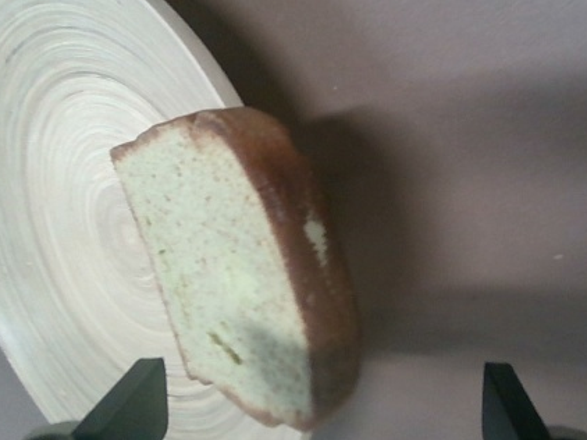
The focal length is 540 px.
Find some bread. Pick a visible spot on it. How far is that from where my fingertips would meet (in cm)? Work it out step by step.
Where the fingertips would meet: pixel (329, 376), depth ≈ 16.4 cm
Bread: pixel (224, 195), depth ≈ 16.0 cm
Ahead = object depth − fingertip depth = 16.0 − 16.4 = -0.4 cm
Right of the fingertips ≈ -3.1 cm
Down from the fingertips ≈ -5.5 cm
Distance = √(ahead² + right² + down²) = √((-0.4)² + (-3.1)² + (-5.5)²) = 6.3 cm
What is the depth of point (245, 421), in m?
0.257
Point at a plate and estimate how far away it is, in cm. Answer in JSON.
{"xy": [60, 59], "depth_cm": 27.0}
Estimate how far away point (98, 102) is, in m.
0.274
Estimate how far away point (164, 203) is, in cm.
20.4
